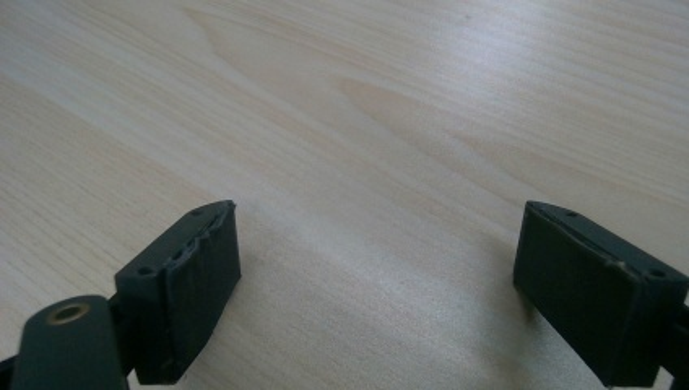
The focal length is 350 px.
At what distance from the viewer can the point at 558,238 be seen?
0.074 m

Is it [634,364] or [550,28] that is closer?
[634,364]

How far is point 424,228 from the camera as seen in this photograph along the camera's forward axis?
114 millimetres

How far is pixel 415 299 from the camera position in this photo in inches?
4.10

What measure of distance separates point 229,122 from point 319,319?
7.9 centimetres

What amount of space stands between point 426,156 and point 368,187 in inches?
0.97

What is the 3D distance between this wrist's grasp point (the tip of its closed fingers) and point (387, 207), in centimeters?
0.8

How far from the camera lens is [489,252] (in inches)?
4.36

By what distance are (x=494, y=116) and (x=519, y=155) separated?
1.8 cm

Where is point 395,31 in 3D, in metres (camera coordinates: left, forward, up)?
(-0.023, 0.156, 0.072)

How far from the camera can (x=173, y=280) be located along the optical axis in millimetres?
62

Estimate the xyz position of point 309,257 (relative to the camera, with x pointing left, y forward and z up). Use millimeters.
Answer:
(11, 110, -20)

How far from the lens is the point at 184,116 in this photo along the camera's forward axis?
135mm

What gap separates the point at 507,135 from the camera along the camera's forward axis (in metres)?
0.131

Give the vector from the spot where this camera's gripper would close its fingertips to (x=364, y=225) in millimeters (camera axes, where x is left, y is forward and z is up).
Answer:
(2, 2, -3)

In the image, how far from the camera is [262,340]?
0.325ft

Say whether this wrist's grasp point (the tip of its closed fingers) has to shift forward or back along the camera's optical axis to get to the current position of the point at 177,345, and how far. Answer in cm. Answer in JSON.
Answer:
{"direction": "back", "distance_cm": 4.8}

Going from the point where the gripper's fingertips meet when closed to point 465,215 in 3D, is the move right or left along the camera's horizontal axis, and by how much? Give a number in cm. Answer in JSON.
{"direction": "right", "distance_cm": 3.1}

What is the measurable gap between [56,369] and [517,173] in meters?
0.129

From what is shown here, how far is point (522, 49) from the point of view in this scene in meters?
0.151

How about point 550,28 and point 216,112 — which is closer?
point 216,112

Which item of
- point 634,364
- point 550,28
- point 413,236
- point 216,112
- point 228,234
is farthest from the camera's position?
point 550,28

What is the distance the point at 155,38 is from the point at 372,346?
0.506 ft

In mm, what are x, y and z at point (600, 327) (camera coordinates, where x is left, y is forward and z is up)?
(-48, 66, -25)

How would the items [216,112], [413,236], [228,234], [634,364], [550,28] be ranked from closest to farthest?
[634,364]
[228,234]
[413,236]
[216,112]
[550,28]

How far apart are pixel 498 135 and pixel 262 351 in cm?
10.8

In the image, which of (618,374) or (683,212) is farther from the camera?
(683,212)
